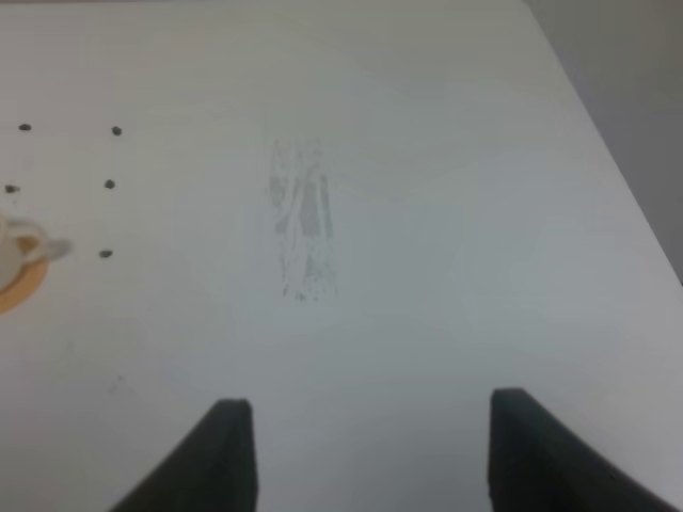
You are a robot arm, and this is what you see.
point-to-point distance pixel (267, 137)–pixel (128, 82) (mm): 142
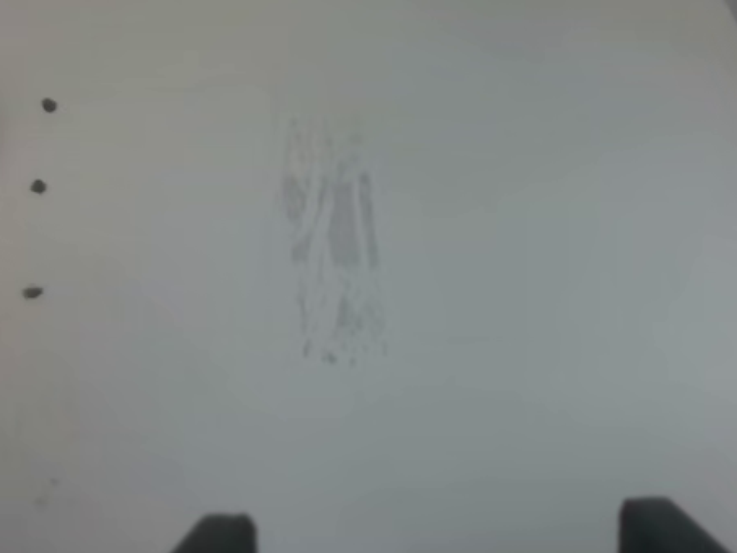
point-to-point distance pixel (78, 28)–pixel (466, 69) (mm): 226
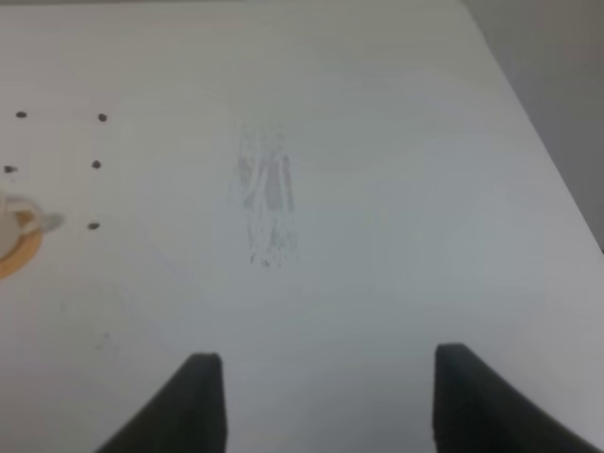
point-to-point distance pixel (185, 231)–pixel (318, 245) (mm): 105
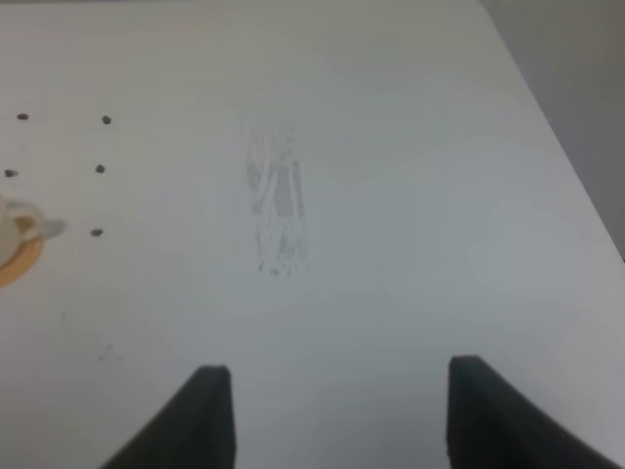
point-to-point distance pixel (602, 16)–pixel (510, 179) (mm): 189
